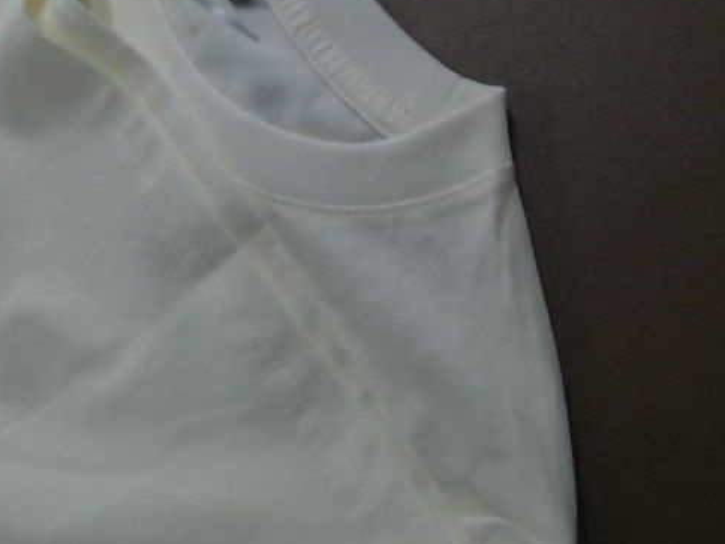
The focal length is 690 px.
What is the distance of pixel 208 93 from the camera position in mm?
226

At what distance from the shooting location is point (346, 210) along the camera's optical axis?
8.25 inches

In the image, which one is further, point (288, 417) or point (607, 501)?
point (288, 417)

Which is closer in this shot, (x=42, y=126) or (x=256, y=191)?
(x=256, y=191)

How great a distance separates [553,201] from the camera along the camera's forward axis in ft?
0.64

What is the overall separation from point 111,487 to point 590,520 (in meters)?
0.14

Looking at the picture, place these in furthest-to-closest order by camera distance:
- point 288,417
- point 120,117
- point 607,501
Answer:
point 120,117, point 288,417, point 607,501

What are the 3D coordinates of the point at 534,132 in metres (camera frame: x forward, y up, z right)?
(0.199, 0.040, 0.050)

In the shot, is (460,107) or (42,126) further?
(42,126)

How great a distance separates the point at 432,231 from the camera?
0.20m

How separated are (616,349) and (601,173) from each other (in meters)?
0.05

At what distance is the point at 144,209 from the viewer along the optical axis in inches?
9.00

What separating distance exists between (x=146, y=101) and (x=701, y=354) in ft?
0.61

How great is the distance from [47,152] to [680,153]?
0.658 feet

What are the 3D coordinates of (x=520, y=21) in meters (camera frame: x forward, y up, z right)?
(0.203, 0.074, 0.047)

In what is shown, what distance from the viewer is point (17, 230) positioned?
239mm

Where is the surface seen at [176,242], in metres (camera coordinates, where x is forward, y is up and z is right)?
(0.224, 0.010, -0.059)

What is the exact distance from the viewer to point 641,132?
0.626ft

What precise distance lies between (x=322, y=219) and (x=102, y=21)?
0.346ft

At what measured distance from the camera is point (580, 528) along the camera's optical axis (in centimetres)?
18.3

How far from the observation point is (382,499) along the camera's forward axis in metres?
0.20

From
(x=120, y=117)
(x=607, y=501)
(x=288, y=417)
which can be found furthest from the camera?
(x=120, y=117)

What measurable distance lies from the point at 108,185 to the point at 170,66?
4.4cm
